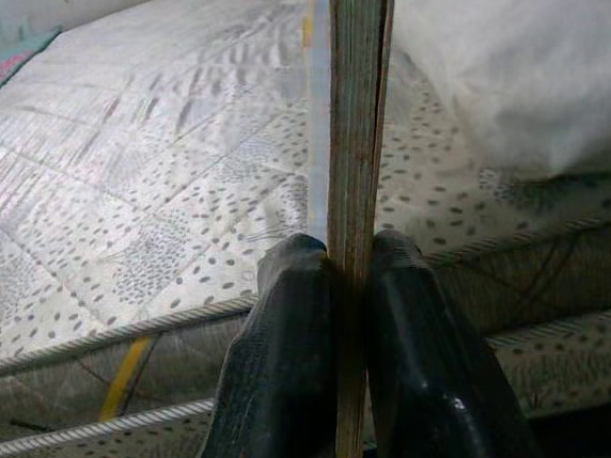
farther from camera (the surface at column 208, row 364 vs the surface at column 213, row 16):
The surface at column 213, row 16.
depth reading for the surface at column 607, row 41:
23.5 centimeters.
the surface at column 607, row 41–the surface at column 586, row 281 distance:
14.8 centimeters.
Euclidean the surface at column 122, row 263–the surface at column 90, row 351:
8.4 centimeters.
the surface at column 90, row 351 z distance from camera:
32.9 centimeters.
distance camera to the surface at column 102, row 88:
82.2 centimeters.
